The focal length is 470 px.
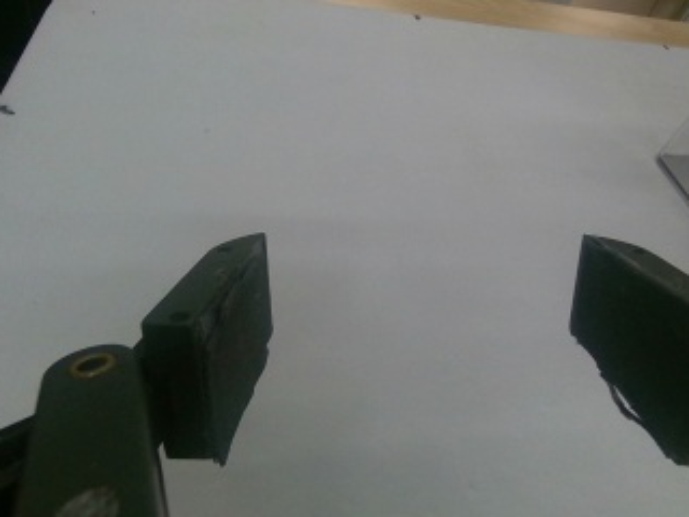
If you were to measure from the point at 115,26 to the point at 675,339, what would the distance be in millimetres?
271

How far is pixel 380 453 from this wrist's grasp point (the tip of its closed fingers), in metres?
0.06

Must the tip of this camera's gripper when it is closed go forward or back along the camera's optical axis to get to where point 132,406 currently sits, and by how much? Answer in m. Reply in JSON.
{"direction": "back", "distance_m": 0.050}

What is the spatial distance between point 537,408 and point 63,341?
148 millimetres

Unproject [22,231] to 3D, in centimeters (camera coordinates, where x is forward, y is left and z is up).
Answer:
(16.4, 10.8, 0.9)

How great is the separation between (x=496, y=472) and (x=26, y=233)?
0.17 meters

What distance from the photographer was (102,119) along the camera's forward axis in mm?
201

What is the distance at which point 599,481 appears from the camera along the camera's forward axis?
13.7cm

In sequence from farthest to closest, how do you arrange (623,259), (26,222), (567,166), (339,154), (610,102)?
(610,102)
(567,166)
(339,154)
(26,222)
(623,259)

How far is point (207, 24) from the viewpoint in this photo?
255 millimetres

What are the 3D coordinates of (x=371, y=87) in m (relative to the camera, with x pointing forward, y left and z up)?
(0.244, -0.014, 0.090)

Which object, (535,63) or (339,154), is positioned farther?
(535,63)

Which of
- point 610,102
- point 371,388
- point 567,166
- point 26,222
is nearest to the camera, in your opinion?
point 371,388

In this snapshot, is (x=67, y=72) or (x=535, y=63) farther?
(x=535, y=63)

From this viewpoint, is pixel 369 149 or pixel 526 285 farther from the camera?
pixel 369 149

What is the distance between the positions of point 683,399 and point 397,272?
0.369 ft

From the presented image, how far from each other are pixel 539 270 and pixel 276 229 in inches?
4.18

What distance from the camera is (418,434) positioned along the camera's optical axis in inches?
5.48

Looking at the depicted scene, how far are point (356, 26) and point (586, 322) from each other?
24.5 centimetres

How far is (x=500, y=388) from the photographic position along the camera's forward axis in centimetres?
15.2

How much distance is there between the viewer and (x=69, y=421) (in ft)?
0.19

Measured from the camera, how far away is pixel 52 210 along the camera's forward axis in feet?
0.56

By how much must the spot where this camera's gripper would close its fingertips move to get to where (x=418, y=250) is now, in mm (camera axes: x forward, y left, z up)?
(72, -12, 5)

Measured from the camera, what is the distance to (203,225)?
176mm

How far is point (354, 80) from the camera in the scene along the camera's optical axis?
0.24 meters

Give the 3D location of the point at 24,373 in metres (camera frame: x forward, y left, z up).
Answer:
(0.136, 0.089, -0.032)

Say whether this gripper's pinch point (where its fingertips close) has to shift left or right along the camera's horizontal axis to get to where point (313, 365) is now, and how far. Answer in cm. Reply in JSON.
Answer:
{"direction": "left", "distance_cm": 2.7}
